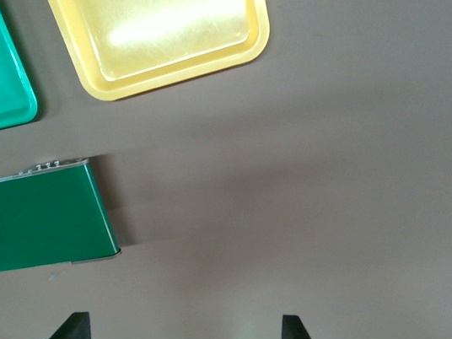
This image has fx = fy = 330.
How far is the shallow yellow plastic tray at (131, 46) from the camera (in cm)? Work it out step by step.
Real size ≈ 25.8 cm
Edge pixels: (68, 50), (261, 50)
Apparent size = 261 − 68 = 193 px
Distance = focal length × real size ÷ apparent size = 330 × 25.8 ÷ 193 = 44.1 cm
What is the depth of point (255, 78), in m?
0.461
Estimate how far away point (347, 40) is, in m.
0.435
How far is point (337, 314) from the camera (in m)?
0.625
